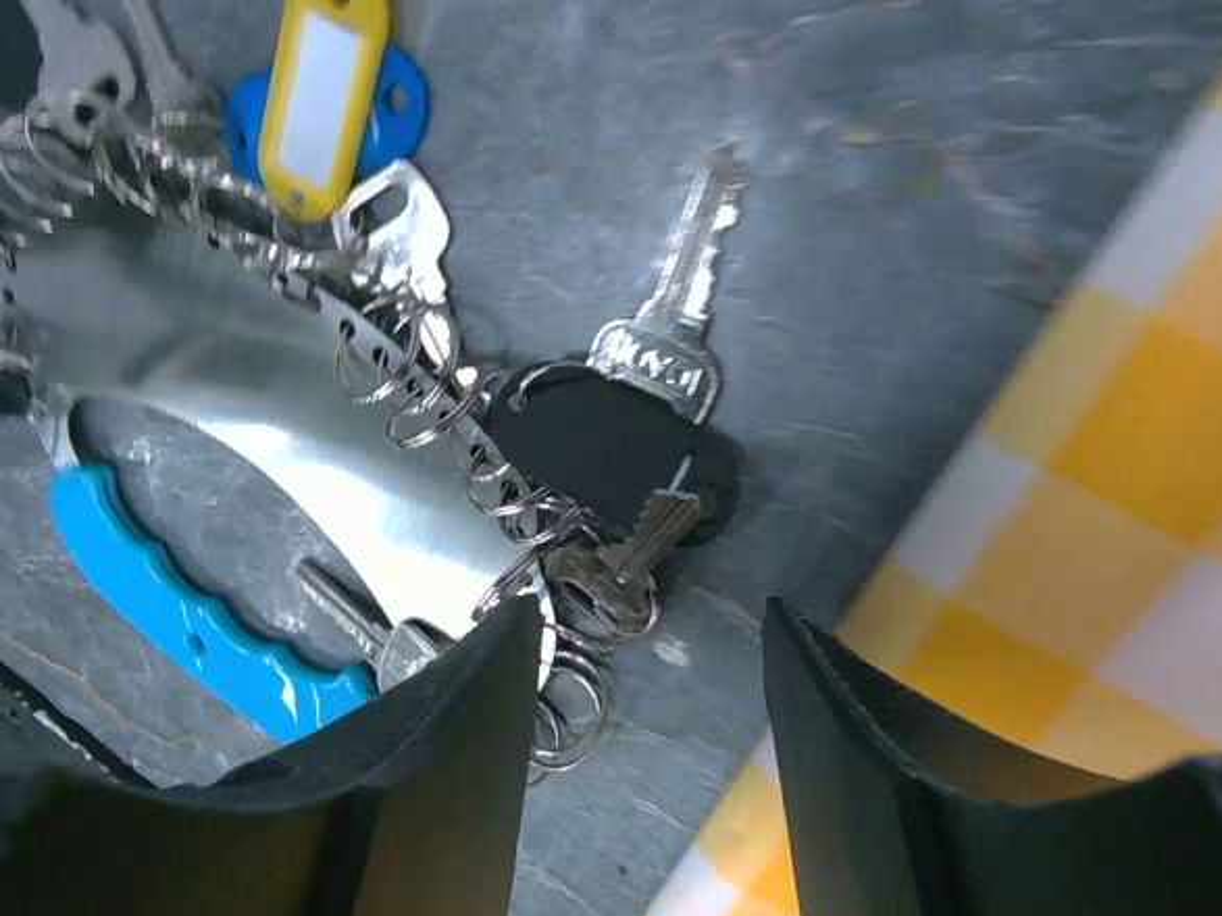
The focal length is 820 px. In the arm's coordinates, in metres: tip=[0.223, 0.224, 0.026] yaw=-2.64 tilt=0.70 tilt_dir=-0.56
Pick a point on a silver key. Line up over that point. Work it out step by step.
Silver key: at (654, 352)
Where the gripper would land: (681, 586)
Offset right in the picture: about -0.005 m
Offset up in the picture: about 0.046 m
Picture right, in the arm's axes = (cos(yaw), sin(yaw)) = (cos(-2.64), sin(-2.64)) = (-0.877, -0.481)
Picture up, in the arm's axes = (-sin(yaw), cos(yaw)) = (0.481, -0.877)
Move = offset right * picture right + offset up * picture up = -0.005 * (-0.877, -0.481) + 0.046 * (0.481, -0.877) = (0.027, -0.038) m
New position = tip + move = (0.223, 0.224) + (0.027, -0.038) = (0.250, 0.186) m
Length of the move = sqrt(0.027^2 + (-0.038)^2) = 0.047 m
Lined up already (within 0.02 m)? 0.047 >= 0.02, so no
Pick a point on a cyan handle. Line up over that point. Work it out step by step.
Cyan handle: at (261, 677)
Where the gripper would land: (681, 586)
Offset right in the picture: about -0.115 m
Offset up in the picture: about -0.039 m
Picture right, in the arm's axes = (cos(yaw), sin(yaw)) = (cos(-2.64), sin(-2.64)) = (-0.877, -0.481)
Picture up, in the arm's axes = (-sin(yaw), cos(yaw)) = (0.481, -0.877)
Move = offset right * picture right + offset up * picture up = -0.115 * (-0.877, -0.481) + (-0.039) * (0.481, -0.877) = (0.082, 0.090) m
New position = tip + move = (0.223, 0.224) + (0.082, 0.090) = (0.305, 0.314) m
Length of the move = sqrt(0.082^2 + 0.090^2) = 0.122 m
Lined up already (within 0.02 m)? 0.122 >= 0.02, so no
